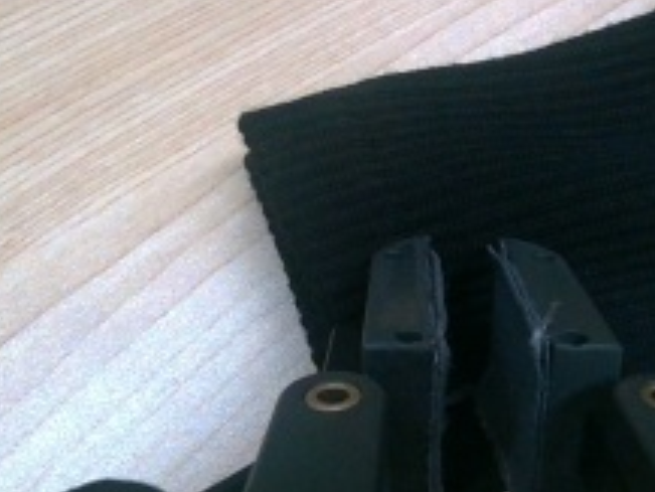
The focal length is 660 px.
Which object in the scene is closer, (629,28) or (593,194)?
(593,194)

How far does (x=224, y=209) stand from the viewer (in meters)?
0.136

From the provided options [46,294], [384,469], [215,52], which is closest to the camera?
[384,469]

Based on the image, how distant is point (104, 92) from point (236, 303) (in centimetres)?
6.0

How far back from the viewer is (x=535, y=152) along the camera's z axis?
113 mm

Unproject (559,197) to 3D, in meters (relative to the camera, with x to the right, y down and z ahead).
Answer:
(0.039, -0.008, 0.107)

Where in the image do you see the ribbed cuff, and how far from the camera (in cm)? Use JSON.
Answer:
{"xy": [605, 230], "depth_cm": 10.4}

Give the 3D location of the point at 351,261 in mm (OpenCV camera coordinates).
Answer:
(4, 2, 102)

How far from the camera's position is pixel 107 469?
0.379ft

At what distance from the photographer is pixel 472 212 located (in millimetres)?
105

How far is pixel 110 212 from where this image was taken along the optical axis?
0.138 metres

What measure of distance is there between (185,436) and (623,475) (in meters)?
0.078

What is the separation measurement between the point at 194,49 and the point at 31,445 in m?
0.090

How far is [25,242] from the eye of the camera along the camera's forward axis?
0.137 meters

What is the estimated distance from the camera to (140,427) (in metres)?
0.118

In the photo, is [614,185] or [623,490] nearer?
[623,490]

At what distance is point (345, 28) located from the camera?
0.153m
